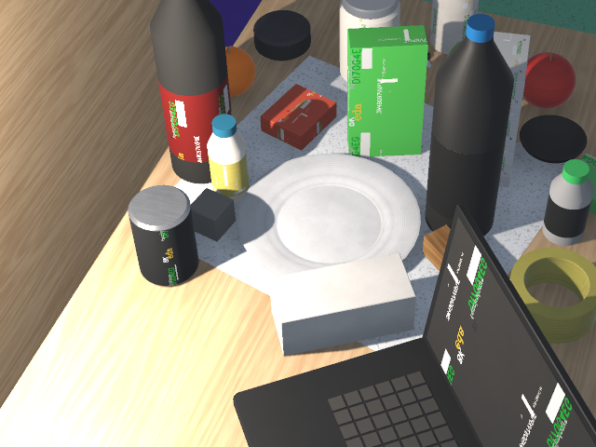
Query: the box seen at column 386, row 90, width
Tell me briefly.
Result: 0.10 m, roughly.
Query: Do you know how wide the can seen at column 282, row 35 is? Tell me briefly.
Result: Around 0.08 m, I'd say.
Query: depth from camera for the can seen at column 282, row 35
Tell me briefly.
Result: The camera is 1.65 m from the can seen at column 282, row 35.
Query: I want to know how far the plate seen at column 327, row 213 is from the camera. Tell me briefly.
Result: Roughly 1.45 m.
